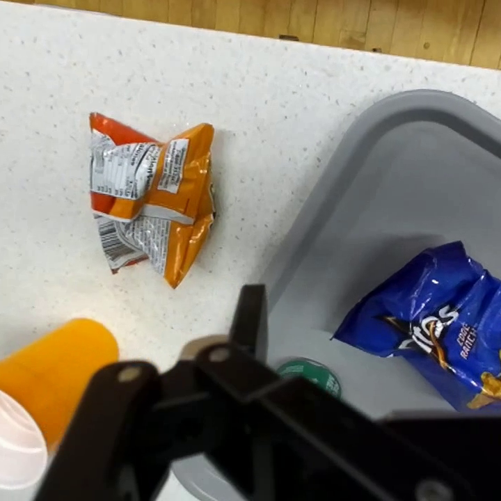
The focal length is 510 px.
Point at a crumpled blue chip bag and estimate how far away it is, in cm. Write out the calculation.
Pixel: (442, 327)
Endpoints: (429, 383), (491, 274)
Span in the image = √((491 − 429)² + (383 − 274)²) = 125 px
True span ≈ 9.0 cm
Distance = focal length × true span ÷ span in the image = 510 × 9.0 ÷ 125 = 36.7 cm
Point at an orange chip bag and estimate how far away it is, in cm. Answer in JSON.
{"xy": [154, 198], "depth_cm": 34.2}
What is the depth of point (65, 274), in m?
0.430
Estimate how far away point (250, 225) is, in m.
0.382
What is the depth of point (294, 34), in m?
1.191
